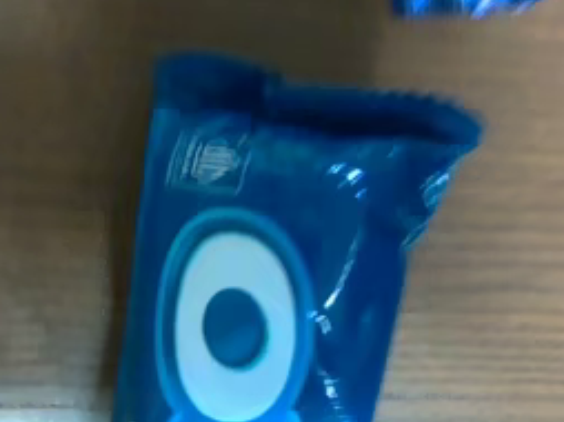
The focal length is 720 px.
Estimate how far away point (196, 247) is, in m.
0.114
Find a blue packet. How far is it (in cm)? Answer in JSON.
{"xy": [296, 169], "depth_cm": 11.2}
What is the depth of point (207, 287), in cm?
11.2
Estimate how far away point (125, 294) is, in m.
0.146
